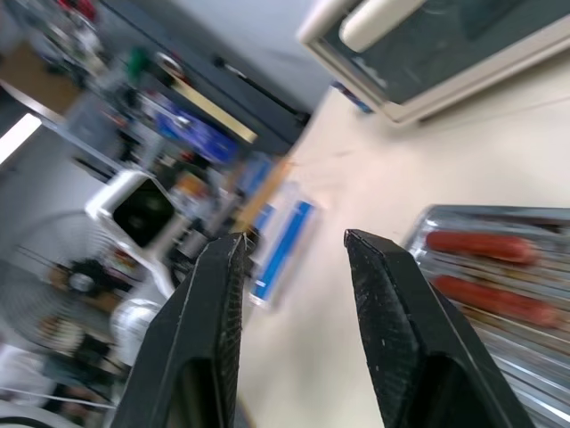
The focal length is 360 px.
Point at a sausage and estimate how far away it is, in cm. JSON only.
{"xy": [500, 302], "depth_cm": 24.9}
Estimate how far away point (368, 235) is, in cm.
9.2
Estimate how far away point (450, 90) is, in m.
0.379
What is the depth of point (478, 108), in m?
0.404
